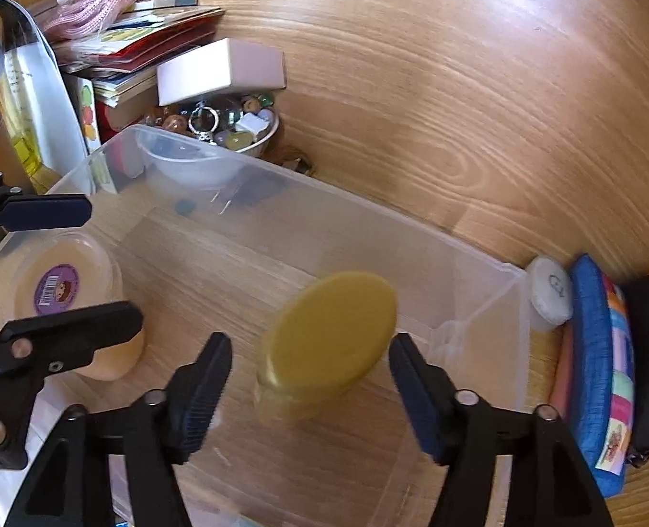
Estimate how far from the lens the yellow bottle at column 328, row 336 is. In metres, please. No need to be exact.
0.06 m
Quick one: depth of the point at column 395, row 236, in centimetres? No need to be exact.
14 cm
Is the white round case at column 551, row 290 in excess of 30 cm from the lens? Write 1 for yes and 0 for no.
0
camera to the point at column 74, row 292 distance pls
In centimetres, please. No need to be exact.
9 cm
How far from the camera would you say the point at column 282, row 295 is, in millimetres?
184 mm
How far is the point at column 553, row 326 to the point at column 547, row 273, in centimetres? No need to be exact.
5 cm
